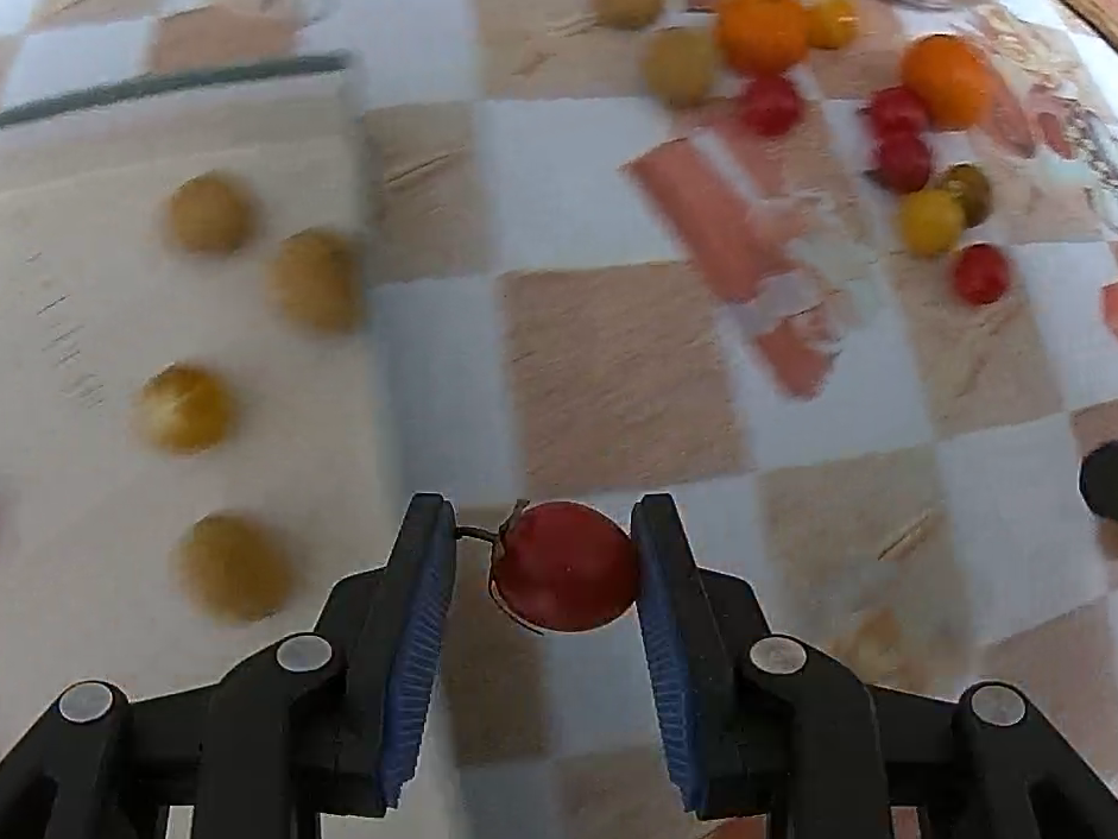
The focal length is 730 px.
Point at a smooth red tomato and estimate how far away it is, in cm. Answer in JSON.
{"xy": [567, 568], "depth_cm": 10.9}
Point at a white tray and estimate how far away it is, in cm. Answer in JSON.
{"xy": [86, 182], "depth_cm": 20.3}
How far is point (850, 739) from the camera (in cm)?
6.2
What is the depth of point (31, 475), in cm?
16.3
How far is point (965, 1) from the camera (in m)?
0.269
